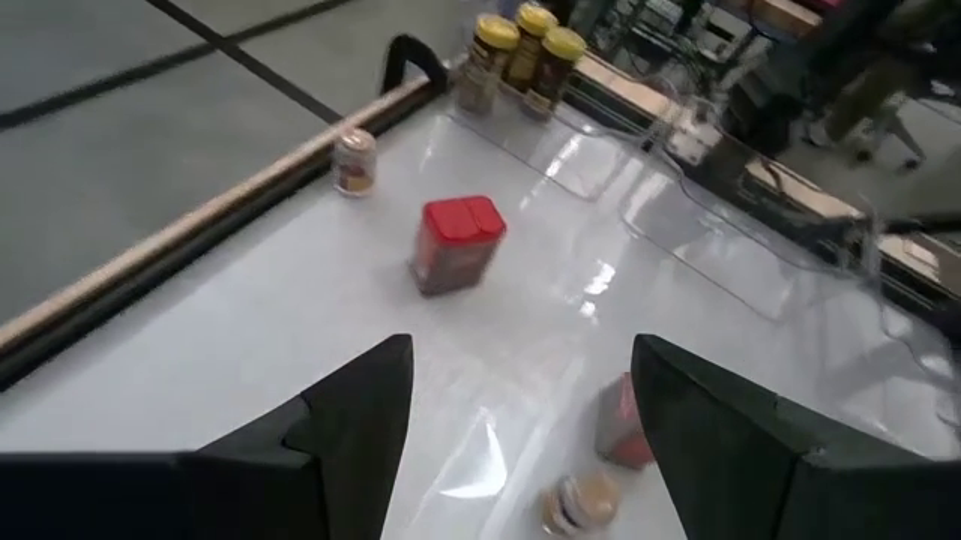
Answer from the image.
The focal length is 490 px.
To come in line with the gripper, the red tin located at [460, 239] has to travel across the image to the right.
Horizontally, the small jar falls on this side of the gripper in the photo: left
